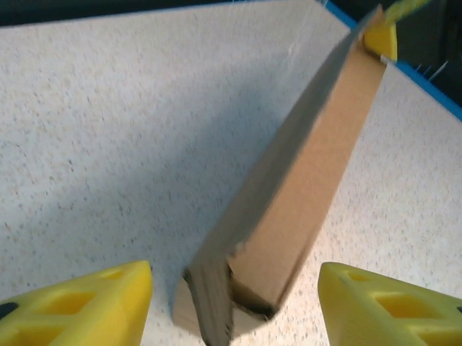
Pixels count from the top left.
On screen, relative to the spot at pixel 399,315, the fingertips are higher.
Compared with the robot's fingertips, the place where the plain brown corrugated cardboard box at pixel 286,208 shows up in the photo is higher.
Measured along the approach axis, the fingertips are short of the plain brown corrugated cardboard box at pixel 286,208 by 6.5 centimeters.
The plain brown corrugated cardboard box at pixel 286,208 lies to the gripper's right.
